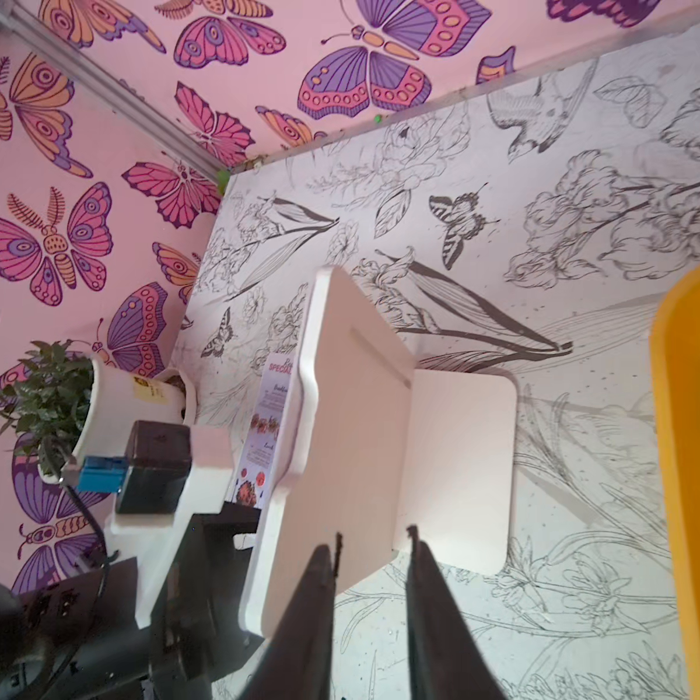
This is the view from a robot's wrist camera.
axial distance tip to the white DIM SUM INN menu: 31.9 centimeters
the white DIM SUM INN menu lateral side: Left
